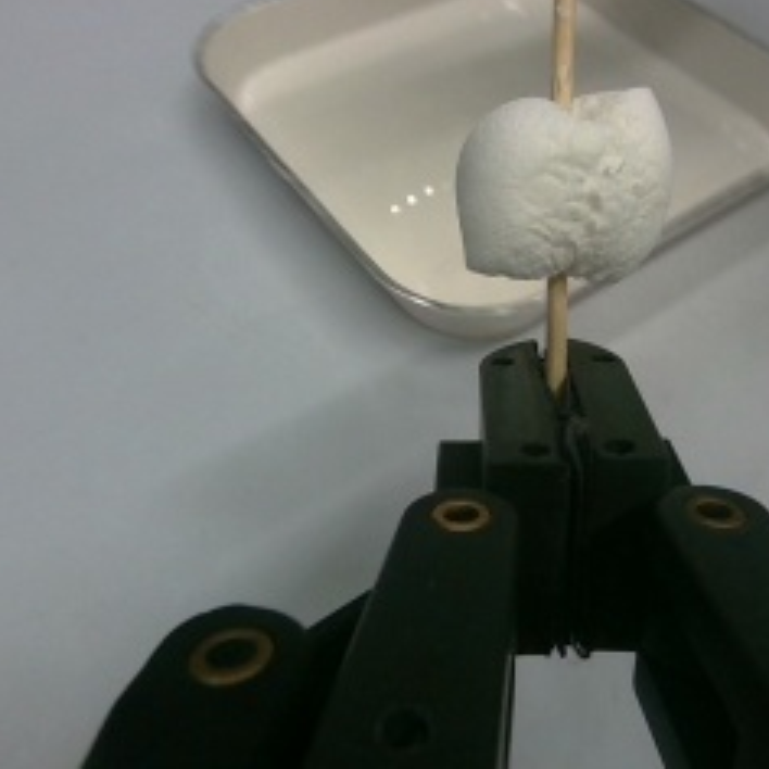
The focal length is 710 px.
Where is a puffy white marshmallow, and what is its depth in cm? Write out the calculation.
Position in the image: (565, 184)
Endpoints: (457, 184), (669, 184)
Apparent size = 669 - 457 = 212 px
True size: about 3.1 cm
Depth = focal length * true size / apparent size = 710 * 3.1 / 212 = 10.4 cm
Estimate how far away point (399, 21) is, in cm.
25.4
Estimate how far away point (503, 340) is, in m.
0.178
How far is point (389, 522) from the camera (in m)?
0.151
